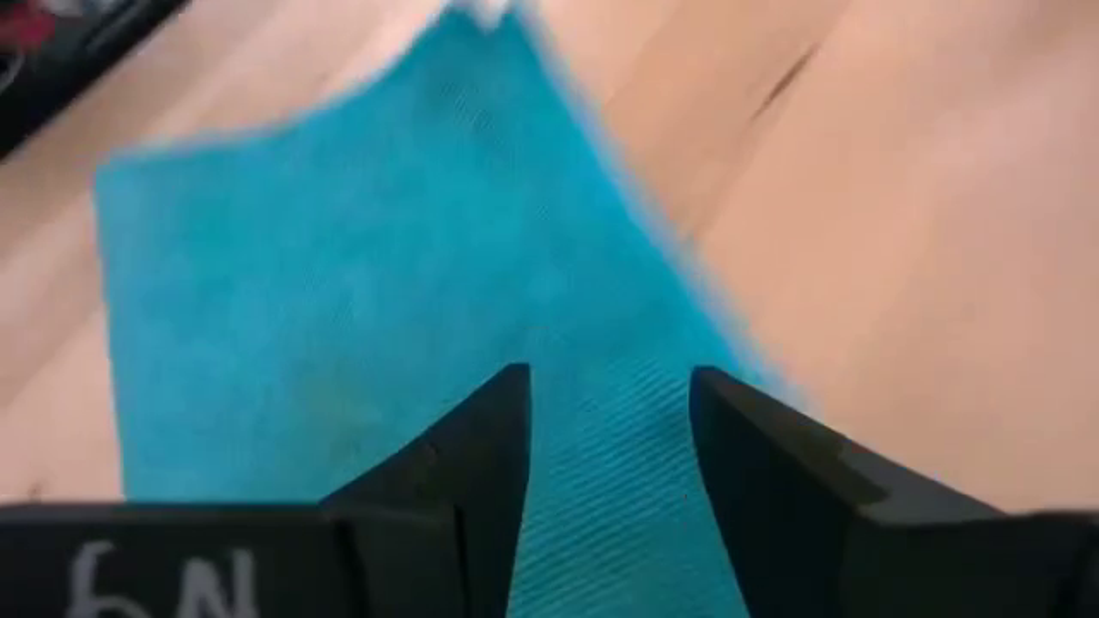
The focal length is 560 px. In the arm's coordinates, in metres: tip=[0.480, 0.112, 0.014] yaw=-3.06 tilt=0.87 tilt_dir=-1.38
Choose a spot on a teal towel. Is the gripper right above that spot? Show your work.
Teal towel: pixel (402, 242)
Where the gripper would land: (607, 429)
Offset right in the image ≈ -0.053 m
Offset up in the image ≈ 0.051 m
Image right, in the arm's axes = (cos(yaw), sin(yaw)) = (cos(-3.06), sin(-3.06)) = (-0.997, -0.082)
Image up, in the arm's axes = (-sin(yaw), cos(yaw)) = (0.082, -0.997)
Move = offset right * image right + offset up * image up = -0.053 * (-0.997, -0.082) + 0.051 * (0.082, -0.997) = (0.057, -0.047) m
Goal = tip + move = (0.480, 0.112) + (0.057, -0.047) = (0.537, 0.065) m
Distance to move = sqrt(0.057^2 + (-0.047)^2) = 0.074 m
Lined up (within 0.02 m)? 0.074 >= 0.02, so no
